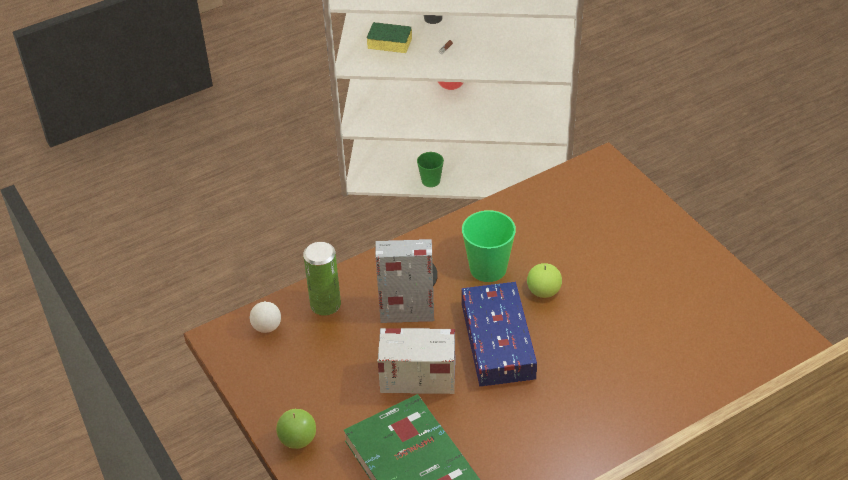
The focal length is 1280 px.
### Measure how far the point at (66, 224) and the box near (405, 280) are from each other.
1.76 m

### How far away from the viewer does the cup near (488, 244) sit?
2.26 m

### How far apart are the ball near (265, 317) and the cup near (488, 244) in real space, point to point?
0.42 m

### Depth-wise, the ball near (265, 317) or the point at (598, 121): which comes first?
the ball near (265, 317)

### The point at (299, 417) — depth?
1.97 m

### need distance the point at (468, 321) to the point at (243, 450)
1.09 m

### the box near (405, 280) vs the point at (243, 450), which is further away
the point at (243, 450)

